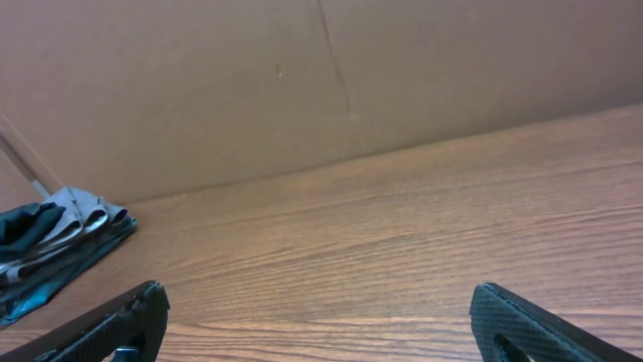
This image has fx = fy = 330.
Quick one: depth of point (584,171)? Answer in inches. 15.6
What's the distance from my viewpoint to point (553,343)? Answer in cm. 6.3
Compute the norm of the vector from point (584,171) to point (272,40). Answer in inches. 19.1
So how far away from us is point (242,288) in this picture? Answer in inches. 15.9
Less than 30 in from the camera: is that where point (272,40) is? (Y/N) Y
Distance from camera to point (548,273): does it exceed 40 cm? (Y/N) N
